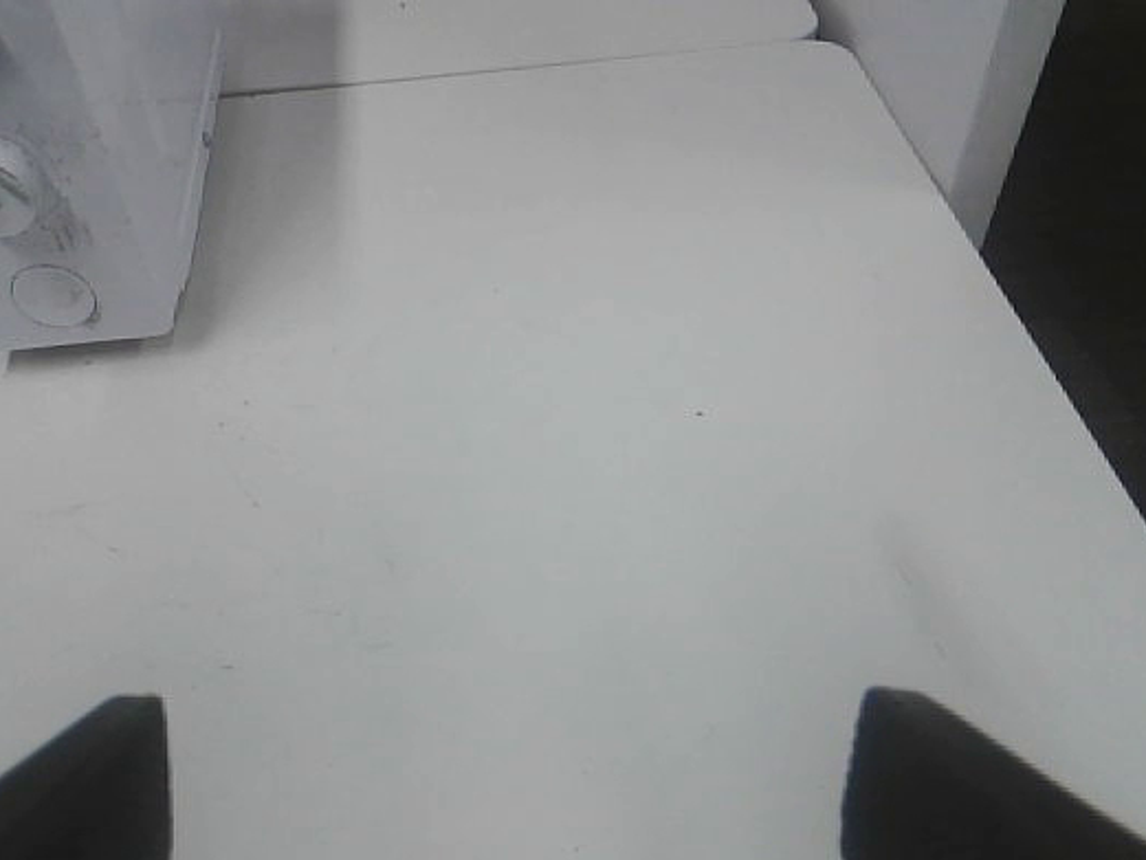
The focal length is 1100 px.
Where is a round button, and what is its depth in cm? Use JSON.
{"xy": [51, 295], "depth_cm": 49.6}
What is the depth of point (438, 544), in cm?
44.4
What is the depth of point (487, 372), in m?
0.51
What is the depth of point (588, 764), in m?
0.38
